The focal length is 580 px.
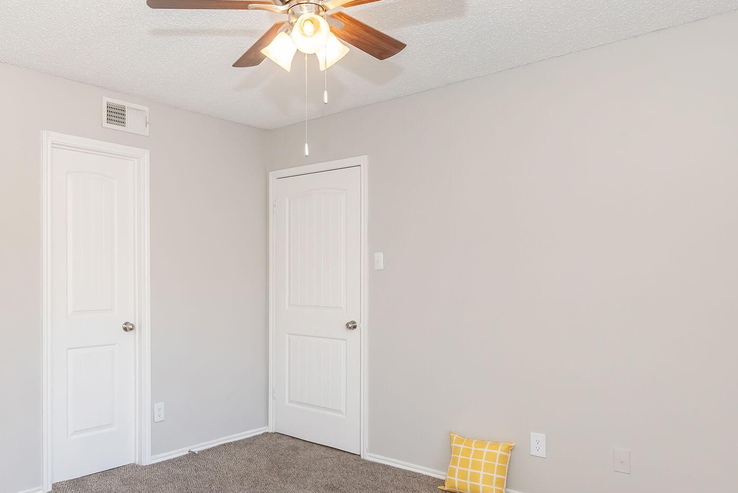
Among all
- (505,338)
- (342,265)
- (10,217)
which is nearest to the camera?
(10,217)

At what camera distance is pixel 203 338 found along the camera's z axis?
4.04 meters

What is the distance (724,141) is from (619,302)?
33.5 inches

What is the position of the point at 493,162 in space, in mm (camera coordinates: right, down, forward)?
(692, -486, 3617)

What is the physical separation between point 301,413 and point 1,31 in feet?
10.4

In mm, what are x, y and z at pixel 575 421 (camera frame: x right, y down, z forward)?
(1059, 938, 3280)

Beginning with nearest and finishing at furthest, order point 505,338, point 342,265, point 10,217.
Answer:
1. point 10,217
2. point 505,338
3. point 342,265

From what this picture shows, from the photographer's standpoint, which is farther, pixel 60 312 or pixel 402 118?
pixel 402 118

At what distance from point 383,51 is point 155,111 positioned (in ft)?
6.88

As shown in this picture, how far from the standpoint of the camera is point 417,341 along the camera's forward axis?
151 inches

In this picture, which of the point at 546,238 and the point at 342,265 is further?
the point at 342,265

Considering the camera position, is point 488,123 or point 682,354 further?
point 488,123

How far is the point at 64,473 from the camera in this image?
3.17 metres

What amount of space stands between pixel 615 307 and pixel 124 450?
3.02 meters

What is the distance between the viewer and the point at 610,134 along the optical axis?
3268 mm

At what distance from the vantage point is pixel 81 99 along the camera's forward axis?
334 centimetres

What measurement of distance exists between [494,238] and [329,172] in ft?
4.38

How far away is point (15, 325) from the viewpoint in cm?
294

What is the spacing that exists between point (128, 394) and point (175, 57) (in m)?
2.14

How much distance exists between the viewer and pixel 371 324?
158 inches

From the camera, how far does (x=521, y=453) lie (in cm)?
342

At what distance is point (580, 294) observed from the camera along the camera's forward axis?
331 cm

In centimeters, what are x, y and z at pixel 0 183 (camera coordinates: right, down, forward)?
(-204, -35, 291)
